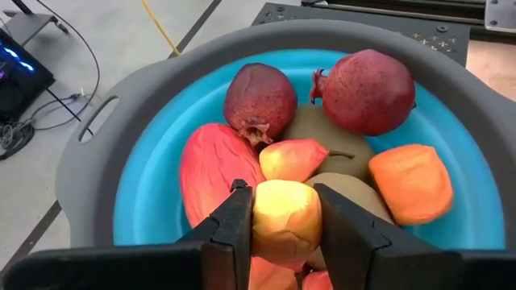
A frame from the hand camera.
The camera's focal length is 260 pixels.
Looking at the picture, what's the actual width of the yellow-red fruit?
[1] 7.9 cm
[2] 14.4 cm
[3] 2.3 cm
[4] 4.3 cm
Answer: [3] 2.3 cm
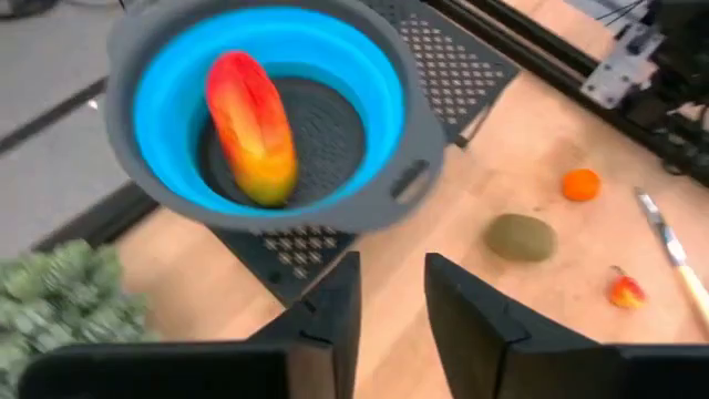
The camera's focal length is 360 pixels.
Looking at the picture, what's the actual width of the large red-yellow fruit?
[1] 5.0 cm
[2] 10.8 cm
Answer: [1] 5.0 cm
